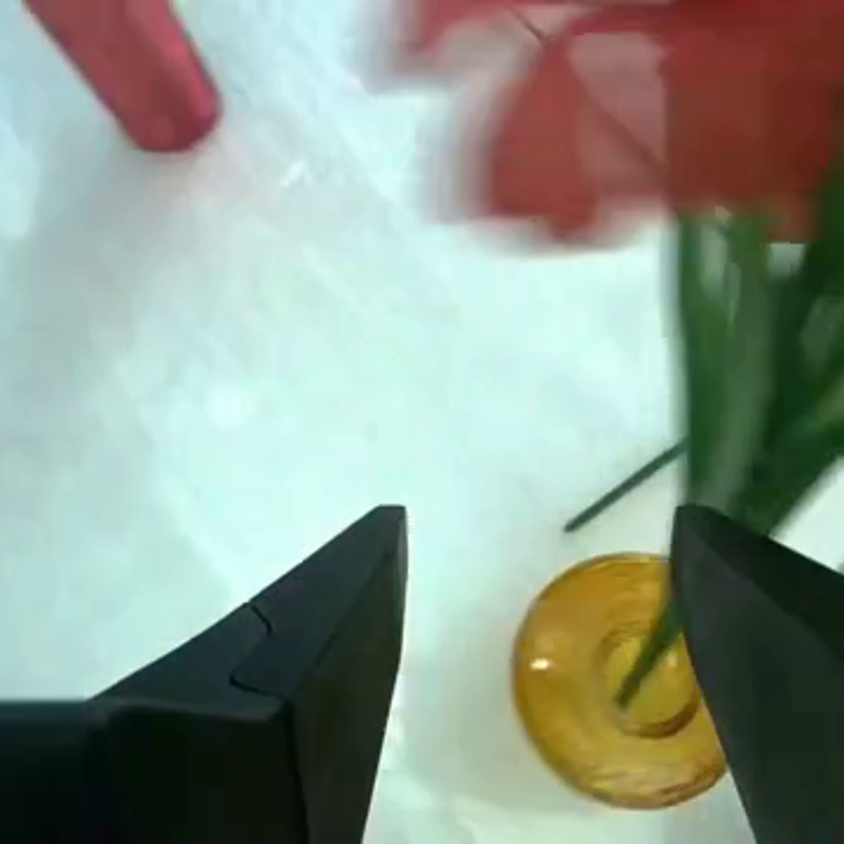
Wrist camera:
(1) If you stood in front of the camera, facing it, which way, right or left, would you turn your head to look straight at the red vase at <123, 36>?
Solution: Right
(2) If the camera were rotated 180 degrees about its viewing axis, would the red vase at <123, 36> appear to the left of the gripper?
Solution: No
